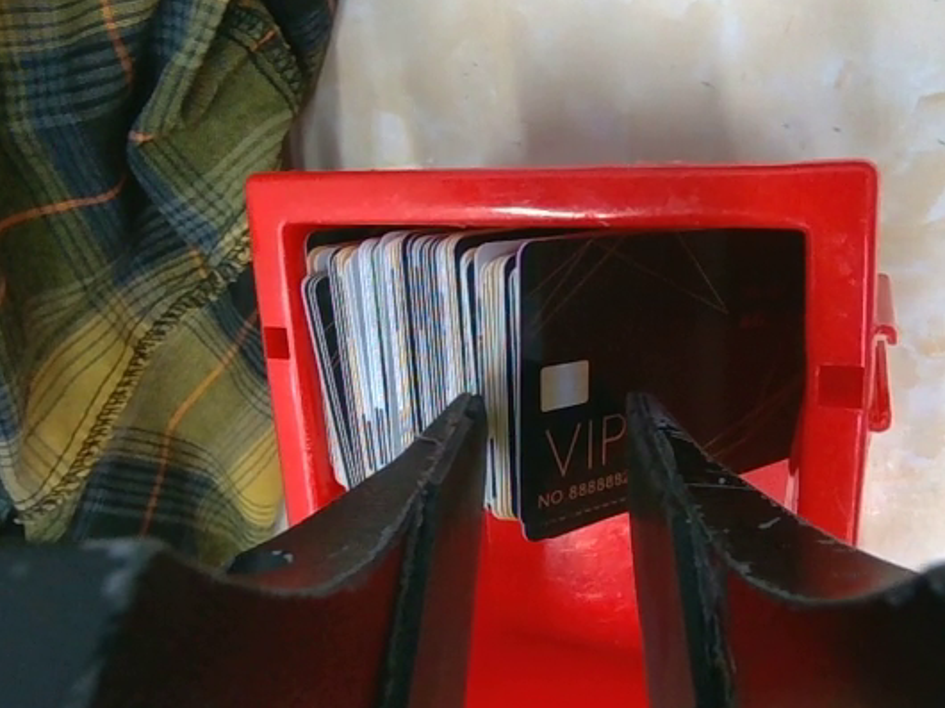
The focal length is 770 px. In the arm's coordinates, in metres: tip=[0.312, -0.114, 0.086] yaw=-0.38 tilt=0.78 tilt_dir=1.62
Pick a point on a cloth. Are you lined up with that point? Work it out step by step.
Cloth: at (61, 47)
Spot straight below the gripper: (554, 414)
Gap right in the image ≈ -0.117 m
Gap up in the image ≈ 0.075 m
Image right, in the arm's axes = (cos(yaw), sin(yaw)) = (cos(-0.38), sin(-0.38)) = (0.929, -0.371)
Image up, in the arm's axes = (-sin(yaw), cos(yaw)) = (0.371, 0.929)
Move = gap right × image right + gap up × image up = -0.117 × (0.929, -0.371) + 0.075 × (0.371, 0.929) = (-0.081, 0.113) m
Target = tip + move = (0.312, -0.114) + (-0.081, 0.113) = (0.231, -0.001) m
Length of the move = √((-0.081)² + 0.113²) = 0.139 m
Lined up (within 0.02 m)? 0.139 ≥ 0.02, so no
